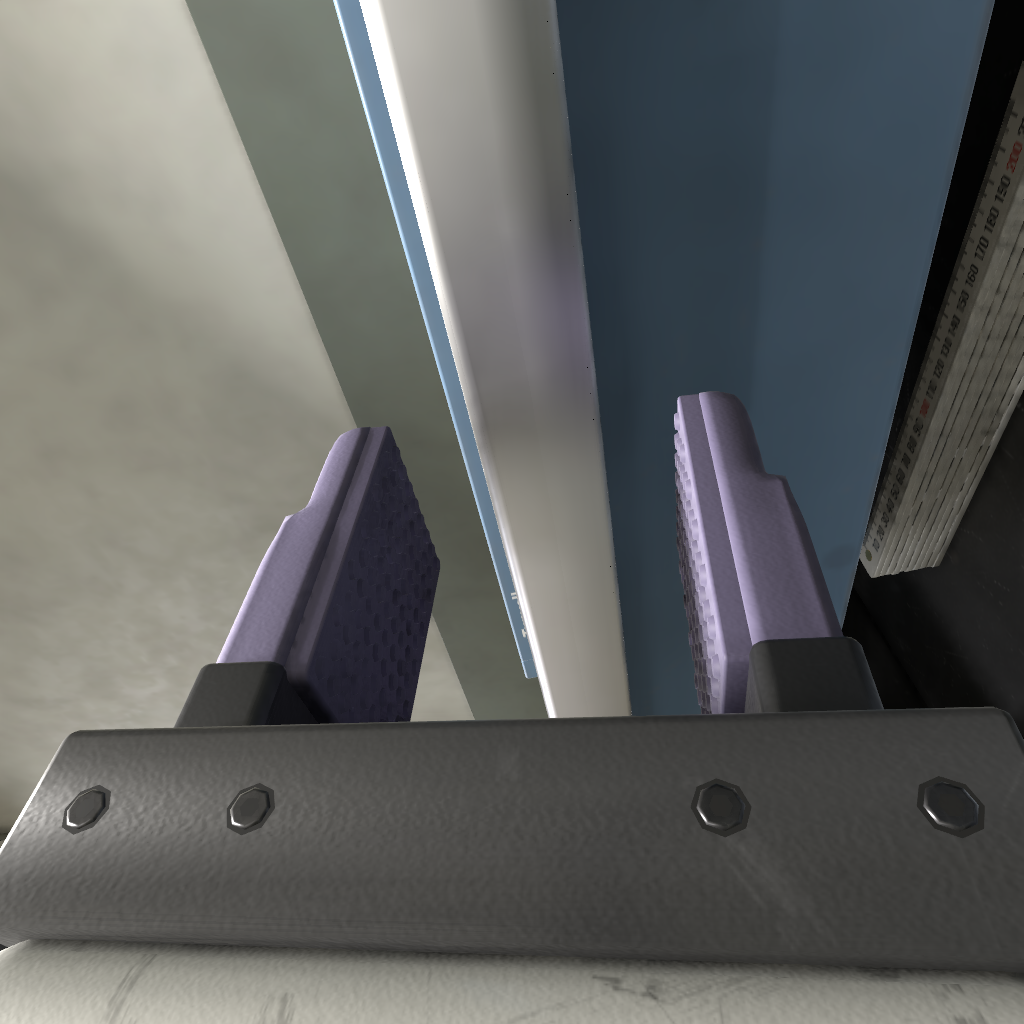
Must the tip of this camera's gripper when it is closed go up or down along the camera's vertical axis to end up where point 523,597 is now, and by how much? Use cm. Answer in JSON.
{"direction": "down", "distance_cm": 2.4}

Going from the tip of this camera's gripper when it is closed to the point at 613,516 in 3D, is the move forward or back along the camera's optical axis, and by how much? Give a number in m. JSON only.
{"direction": "forward", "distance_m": 0.061}

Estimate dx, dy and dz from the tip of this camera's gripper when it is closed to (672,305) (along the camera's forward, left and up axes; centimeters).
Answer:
(2.0, -2.9, 4.1)

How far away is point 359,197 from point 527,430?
26.56 inches

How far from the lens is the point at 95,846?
6.6 cm

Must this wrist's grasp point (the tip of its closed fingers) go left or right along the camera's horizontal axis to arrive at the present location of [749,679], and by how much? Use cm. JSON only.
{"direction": "right", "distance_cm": 2.1}

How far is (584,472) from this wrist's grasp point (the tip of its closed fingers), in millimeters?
11

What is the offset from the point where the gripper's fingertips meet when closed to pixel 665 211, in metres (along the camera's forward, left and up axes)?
(0.007, -0.025, 0.056)

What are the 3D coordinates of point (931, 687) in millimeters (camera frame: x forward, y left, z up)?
(386, -234, -98)

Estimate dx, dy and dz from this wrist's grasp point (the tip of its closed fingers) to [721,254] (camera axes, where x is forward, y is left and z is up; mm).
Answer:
(14, -38, 50)

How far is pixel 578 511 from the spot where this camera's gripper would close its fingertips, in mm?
15

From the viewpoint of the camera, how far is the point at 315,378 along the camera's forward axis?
2.774 feet

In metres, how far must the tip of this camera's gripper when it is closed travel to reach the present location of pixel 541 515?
0.013

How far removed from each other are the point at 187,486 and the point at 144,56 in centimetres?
50.2

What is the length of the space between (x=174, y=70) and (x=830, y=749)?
2.551 feet

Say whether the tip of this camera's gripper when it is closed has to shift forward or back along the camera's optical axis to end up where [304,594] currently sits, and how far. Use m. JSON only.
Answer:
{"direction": "back", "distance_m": 0.037}

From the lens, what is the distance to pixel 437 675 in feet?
4.192

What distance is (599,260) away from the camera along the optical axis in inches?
5.64

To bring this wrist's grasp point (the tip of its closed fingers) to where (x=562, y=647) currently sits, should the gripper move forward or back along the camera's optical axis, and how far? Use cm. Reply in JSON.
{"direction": "forward", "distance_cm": 4.3}

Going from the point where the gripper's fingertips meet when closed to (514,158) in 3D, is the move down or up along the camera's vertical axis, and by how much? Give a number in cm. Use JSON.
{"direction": "up", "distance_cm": 4.6}
